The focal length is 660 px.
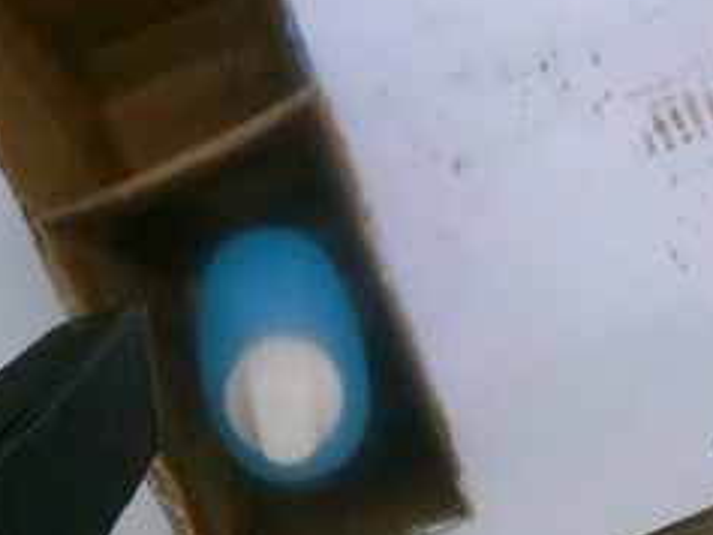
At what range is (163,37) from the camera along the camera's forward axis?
0.365 metres

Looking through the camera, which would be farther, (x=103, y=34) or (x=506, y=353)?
(x=506, y=353)

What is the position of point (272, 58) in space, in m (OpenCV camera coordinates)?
(-0.046, -0.116, 0.368)

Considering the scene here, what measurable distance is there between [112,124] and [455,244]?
0.663ft

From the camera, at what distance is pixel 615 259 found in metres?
0.388

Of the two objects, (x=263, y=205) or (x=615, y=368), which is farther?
(x=615, y=368)

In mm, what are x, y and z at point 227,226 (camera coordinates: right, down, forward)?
(-71, -22, 364)

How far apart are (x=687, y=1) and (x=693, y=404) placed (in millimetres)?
243

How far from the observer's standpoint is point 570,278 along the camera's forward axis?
387mm

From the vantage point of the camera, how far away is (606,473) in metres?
0.393

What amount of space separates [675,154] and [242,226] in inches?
10.21

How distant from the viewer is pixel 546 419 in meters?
0.389

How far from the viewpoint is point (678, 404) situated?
39.5 cm

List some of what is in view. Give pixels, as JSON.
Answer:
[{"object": "blue white-capped plastic bottle", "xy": [284, 359]}]

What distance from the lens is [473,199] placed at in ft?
1.249

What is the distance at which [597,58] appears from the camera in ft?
1.252

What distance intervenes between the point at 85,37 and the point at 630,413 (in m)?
0.376
